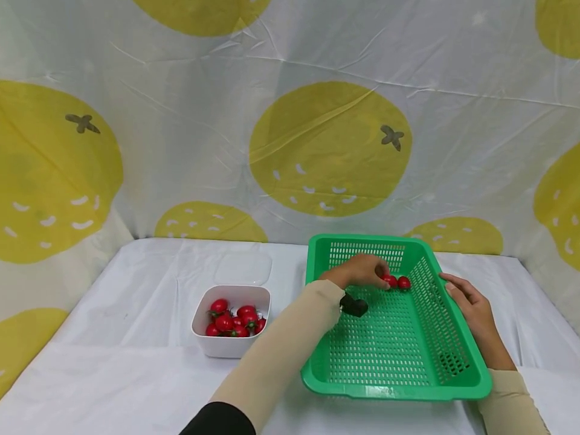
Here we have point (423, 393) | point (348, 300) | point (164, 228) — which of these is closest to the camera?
point (423, 393)

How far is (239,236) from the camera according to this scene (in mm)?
751

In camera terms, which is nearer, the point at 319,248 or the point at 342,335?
the point at 342,335

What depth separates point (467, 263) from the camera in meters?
0.672

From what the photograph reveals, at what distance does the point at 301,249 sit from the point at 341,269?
0.881 ft

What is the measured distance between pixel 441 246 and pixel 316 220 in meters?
0.337

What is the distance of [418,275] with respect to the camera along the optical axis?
1.899 feet

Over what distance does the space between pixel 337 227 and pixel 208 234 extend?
333 mm

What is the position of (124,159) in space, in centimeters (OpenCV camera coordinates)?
(-34.3, -13.4, 62.9)

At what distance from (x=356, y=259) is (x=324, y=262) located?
117 mm

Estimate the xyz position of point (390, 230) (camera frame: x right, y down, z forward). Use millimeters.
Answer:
(253, 37, 687)

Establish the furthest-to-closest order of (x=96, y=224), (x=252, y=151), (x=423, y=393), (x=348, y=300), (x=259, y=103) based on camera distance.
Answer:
1. (x=96, y=224)
2. (x=252, y=151)
3. (x=259, y=103)
4. (x=348, y=300)
5. (x=423, y=393)

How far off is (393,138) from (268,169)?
26.5 cm

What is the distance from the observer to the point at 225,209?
0.691 m

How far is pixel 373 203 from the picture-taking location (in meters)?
0.637

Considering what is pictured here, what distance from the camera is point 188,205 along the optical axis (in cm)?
69.5

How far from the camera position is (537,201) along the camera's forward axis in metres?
0.573

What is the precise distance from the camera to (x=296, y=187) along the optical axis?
2.084ft

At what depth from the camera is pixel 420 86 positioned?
46.8 cm

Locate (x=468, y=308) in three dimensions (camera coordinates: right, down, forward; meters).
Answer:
(0.301, 0.172, 0.450)

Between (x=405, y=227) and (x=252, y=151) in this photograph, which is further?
(x=405, y=227)

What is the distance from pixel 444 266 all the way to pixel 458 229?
109 mm

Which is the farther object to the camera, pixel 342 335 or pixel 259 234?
pixel 259 234
